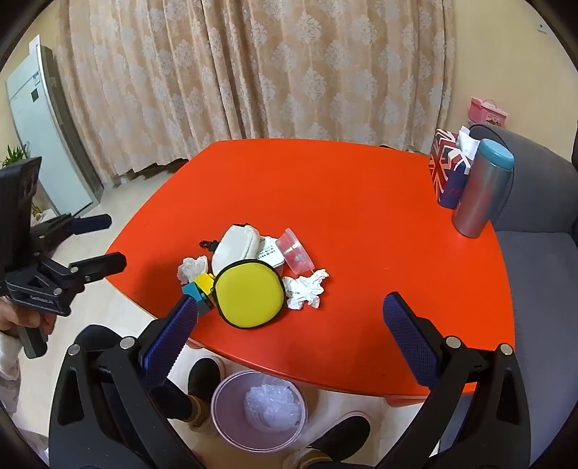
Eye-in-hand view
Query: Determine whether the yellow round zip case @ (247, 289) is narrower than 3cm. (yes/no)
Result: No.
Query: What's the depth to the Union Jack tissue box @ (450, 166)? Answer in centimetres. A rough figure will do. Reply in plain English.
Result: The depth of the Union Jack tissue box @ (450, 166) is 29cm.
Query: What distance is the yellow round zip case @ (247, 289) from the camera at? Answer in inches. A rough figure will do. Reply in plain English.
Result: Relative to the camera, the yellow round zip case @ (247, 289) sits at a depth of 9in.
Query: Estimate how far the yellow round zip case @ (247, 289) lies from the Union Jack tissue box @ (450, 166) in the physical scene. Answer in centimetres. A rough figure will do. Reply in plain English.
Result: The estimated distance from the yellow round zip case @ (247, 289) to the Union Jack tissue box @ (450, 166) is 36cm.
